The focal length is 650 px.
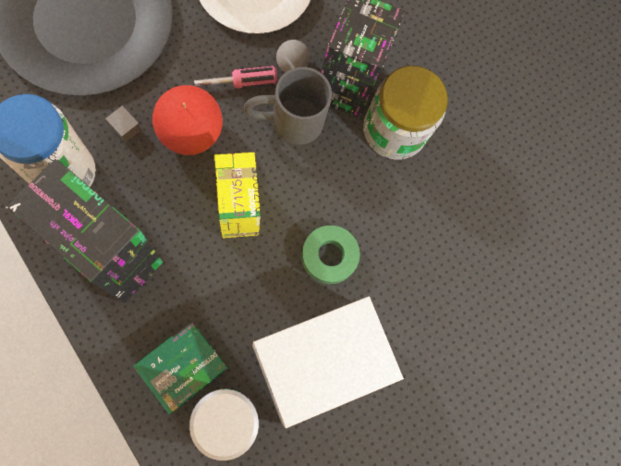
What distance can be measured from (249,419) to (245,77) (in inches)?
16.49

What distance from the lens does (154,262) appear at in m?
0.74

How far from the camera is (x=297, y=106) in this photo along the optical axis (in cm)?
82.9

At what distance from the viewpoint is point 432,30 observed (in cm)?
87.7

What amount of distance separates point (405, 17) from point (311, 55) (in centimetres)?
14.2

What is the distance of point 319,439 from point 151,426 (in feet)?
0.63

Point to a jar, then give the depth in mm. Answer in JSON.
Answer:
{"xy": [405, 112], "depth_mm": 732}

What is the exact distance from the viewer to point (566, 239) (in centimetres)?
82.8

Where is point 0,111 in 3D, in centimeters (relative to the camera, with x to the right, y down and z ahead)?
(-30.9, -12.1, 64.3)

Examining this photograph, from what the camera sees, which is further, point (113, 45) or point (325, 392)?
point (113, 45)

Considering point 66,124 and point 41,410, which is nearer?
point 66,124

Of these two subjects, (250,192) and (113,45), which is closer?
(250,192)

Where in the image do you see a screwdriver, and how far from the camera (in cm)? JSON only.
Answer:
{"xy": [246, 78], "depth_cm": 81.1}

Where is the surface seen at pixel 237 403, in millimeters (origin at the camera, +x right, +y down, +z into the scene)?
(-71, 165, 627)

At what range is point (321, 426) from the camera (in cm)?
74.8

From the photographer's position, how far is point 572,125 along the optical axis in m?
0.86

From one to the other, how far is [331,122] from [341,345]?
29.7 centimetres

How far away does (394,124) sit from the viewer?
73.9 centimetres

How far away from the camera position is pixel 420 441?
755mm
